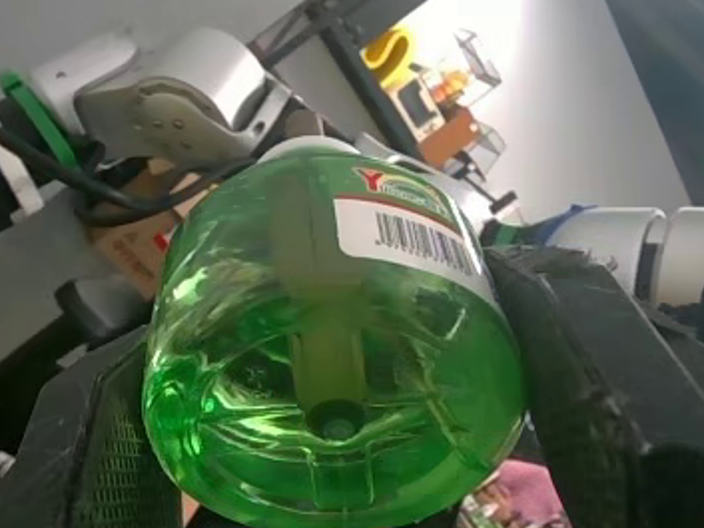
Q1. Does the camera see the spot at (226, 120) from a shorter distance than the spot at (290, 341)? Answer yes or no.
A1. no

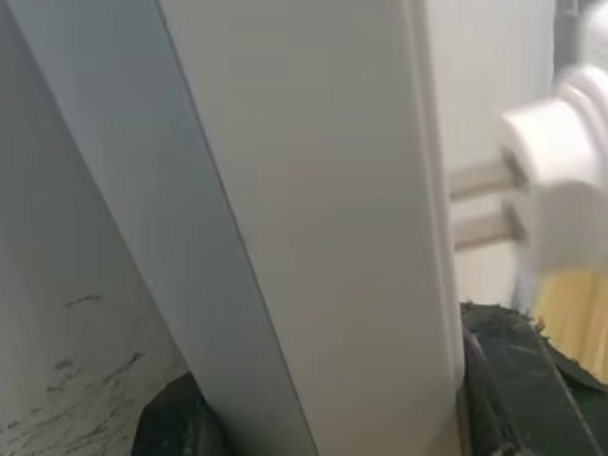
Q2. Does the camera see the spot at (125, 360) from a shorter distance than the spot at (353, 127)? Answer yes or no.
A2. no

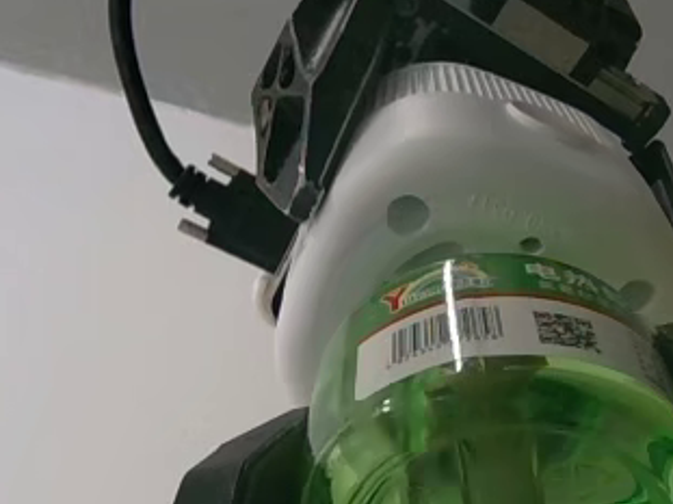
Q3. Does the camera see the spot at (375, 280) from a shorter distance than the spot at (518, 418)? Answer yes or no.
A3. no

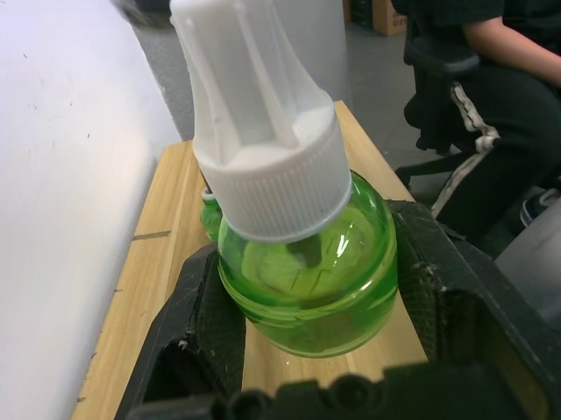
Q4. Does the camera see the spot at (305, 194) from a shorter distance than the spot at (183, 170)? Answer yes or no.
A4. yes

